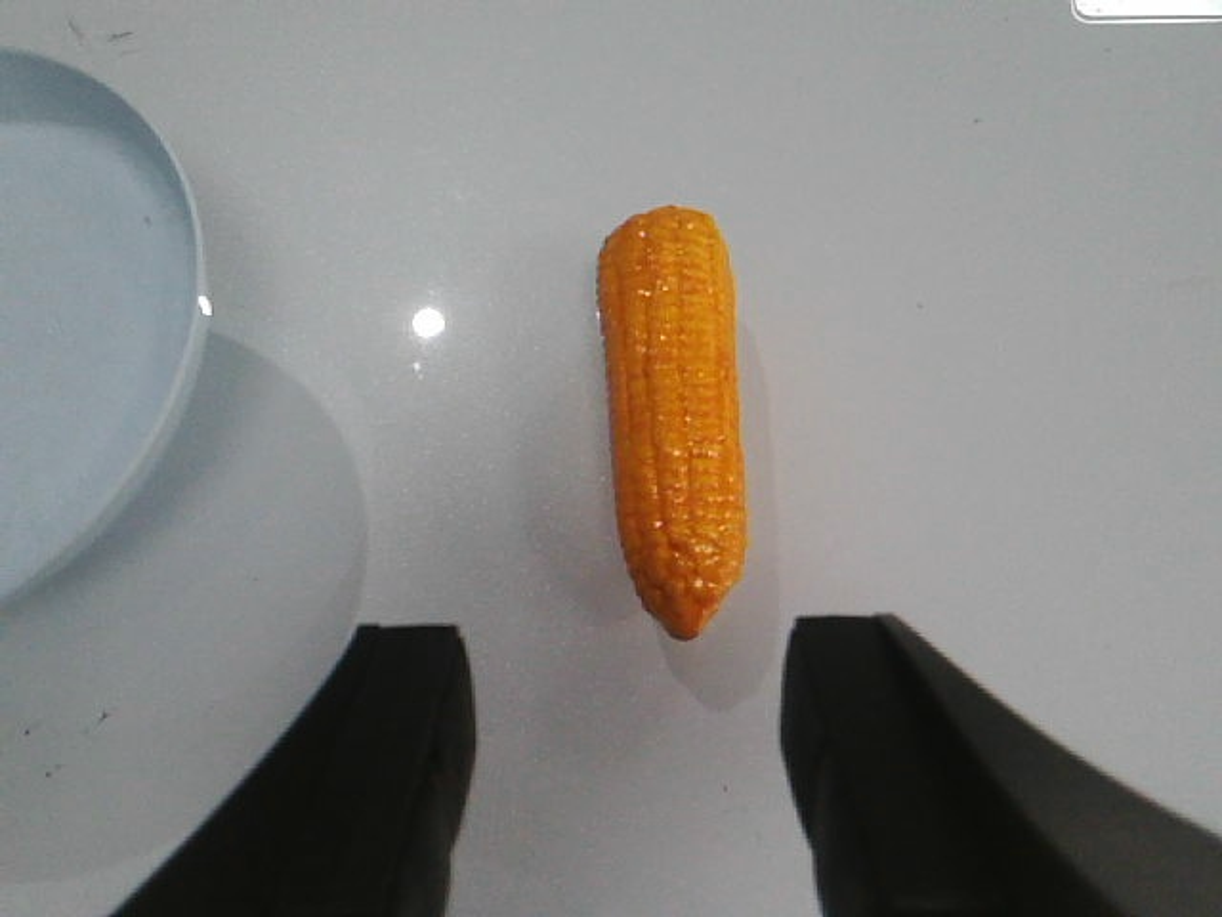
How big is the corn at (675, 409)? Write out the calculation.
True size ≈ 13.1 cm
Edges: (659, 209), (694, 635)
Size in pixels = √((694 - 659)² + (635 - 209)²) = 427 px
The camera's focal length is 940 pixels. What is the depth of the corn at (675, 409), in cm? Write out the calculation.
Distance from the camera = focal length · true size / size in pixels = 940 · 13.1 / 427 = 28.8 cm
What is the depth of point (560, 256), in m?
0.343
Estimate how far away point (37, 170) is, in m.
0.356
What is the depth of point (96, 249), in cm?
35.0
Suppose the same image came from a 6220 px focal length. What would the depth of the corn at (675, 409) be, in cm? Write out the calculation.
Distance from the camera = focal length · true size / size in pixels = 6220 · 13.1 / 427 = 190.8 cm
